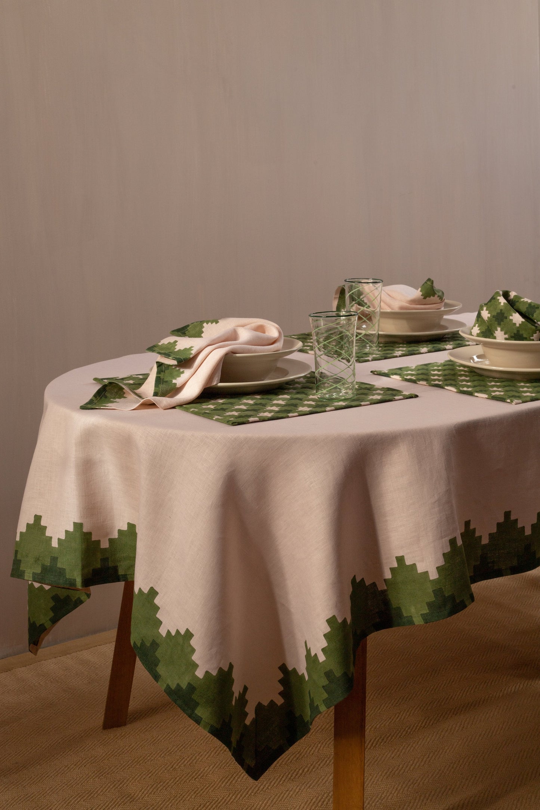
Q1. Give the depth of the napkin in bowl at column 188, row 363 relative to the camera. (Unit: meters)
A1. 1.743 meters

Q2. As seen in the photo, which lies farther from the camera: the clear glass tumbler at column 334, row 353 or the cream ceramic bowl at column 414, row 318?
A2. the cream ceramic bowl

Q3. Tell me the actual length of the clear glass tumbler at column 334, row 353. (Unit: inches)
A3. 5.0 inches

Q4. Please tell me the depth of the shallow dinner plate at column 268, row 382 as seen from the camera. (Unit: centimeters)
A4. 175.2 centimeters

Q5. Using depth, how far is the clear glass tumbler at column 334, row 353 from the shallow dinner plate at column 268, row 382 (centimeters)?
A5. 11.1 centimeters

